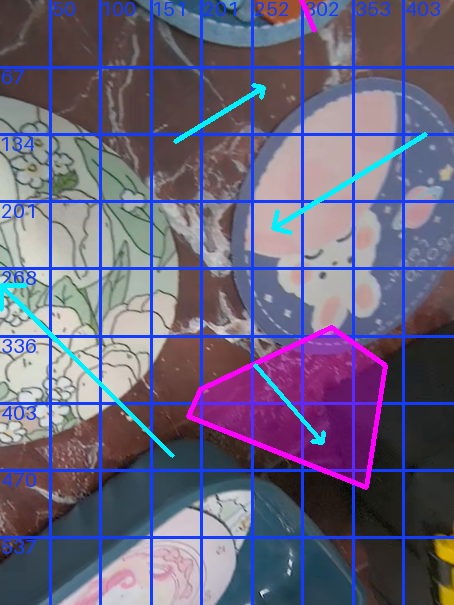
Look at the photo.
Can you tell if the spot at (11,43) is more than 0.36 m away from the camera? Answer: No.
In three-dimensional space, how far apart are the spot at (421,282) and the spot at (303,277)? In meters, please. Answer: The real-world distance between the spot at (421,282) and the spot at (303,277) is approximately 0.105 m.
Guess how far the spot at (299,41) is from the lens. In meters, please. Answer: In this image, the depth of the spot at (299,41) is roughly 0.236 m.
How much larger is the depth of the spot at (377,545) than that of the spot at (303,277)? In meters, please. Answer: The spot at (377,545) is farther from the camera than the spot at (303,277) by 0.092 m.
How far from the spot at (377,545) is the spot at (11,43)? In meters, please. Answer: The spot at (11,43) and the spot at (377,545) are 0.444 m apart.
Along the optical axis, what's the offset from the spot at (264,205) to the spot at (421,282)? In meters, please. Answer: The front-to-back separation from the spot at (264,205) back to the spot at (421,282) is 0.076 m.
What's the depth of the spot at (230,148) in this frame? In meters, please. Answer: The distance from the camera to the spot at (230,148) is 0.238 m.
